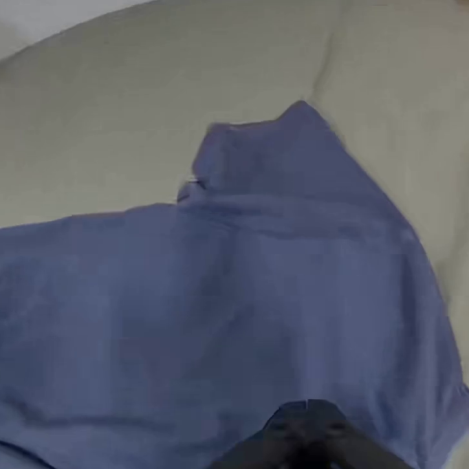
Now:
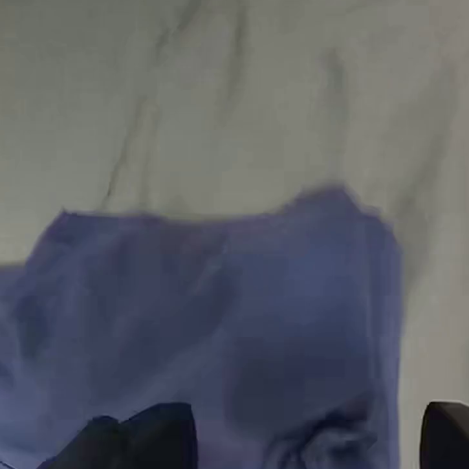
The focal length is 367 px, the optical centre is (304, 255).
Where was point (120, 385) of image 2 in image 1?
out of view
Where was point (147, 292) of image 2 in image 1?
hidden
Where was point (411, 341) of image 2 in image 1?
out of view
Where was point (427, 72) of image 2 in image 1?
out of view
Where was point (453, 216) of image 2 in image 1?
out of view
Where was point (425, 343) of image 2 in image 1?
out of view
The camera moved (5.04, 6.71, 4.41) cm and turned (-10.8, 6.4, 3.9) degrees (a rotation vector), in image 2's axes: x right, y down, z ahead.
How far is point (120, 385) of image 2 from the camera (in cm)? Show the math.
Match in image 1: out of view, so can't triangulate
Depth ≈ 19.2 cm
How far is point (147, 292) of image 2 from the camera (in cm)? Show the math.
Match in image 1: hidden, so can't triangulate
Depth ≈ 21.2 cm
